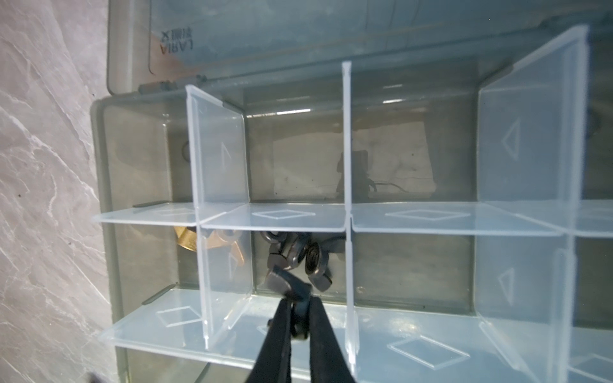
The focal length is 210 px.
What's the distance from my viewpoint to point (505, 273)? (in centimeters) 10.2
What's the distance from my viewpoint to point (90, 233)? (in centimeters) 20.2
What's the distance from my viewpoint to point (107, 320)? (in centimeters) 20.6
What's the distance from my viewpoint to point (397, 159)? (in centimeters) 13.4
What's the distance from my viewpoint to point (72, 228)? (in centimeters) 20.7
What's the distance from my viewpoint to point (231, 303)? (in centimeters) 13.2
